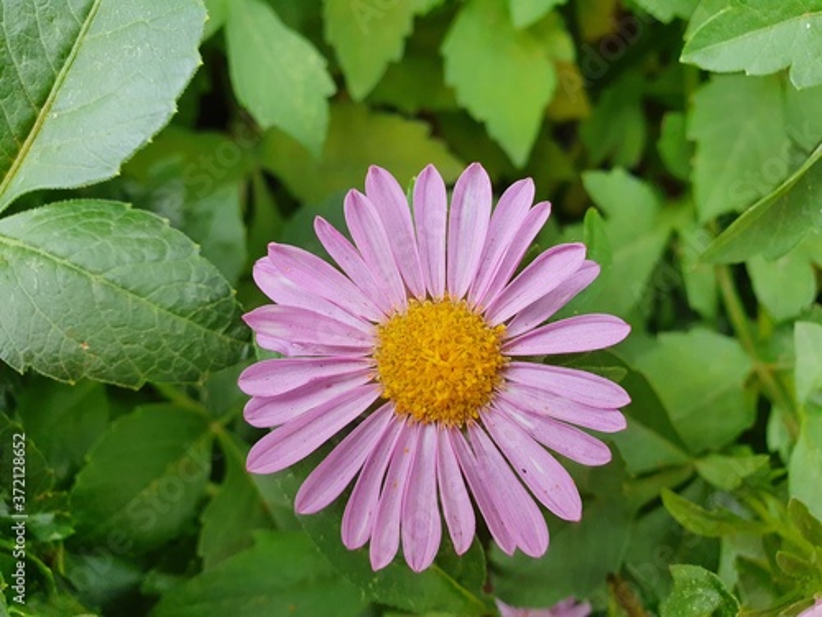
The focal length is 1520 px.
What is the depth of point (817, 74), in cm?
17.3
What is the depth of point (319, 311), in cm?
17.1
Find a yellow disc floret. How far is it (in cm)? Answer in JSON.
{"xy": [439, 361], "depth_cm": 17.2}
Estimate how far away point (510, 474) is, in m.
0.173
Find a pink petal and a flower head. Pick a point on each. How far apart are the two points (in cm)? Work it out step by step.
Pink petal: pixel (421, 502), depth ≈ 17.2 cm
Flower head: pixel (431, 369), depth ≈ 17.3 cm
Offset across the image ≈ 1.5 cm
Depth offset = 17.3 − 17.2 = 0.1 cm
Straight-line distance = √(offset across the image² + depth offset²) = √(1.5² + 0.1²) = 1.5 cm
